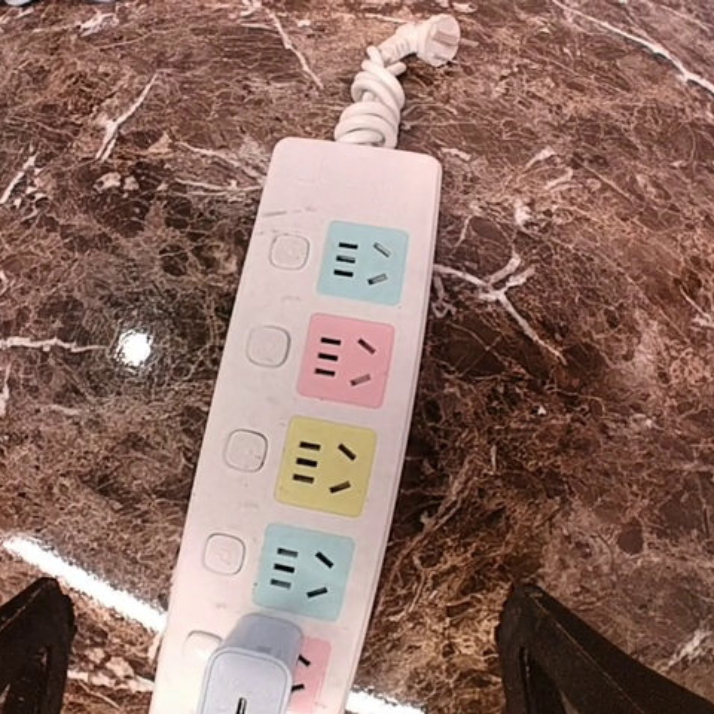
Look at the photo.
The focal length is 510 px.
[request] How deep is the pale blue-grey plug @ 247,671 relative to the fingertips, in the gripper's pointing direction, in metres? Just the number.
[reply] 0.020
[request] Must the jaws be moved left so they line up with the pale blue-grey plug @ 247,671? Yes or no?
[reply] yes
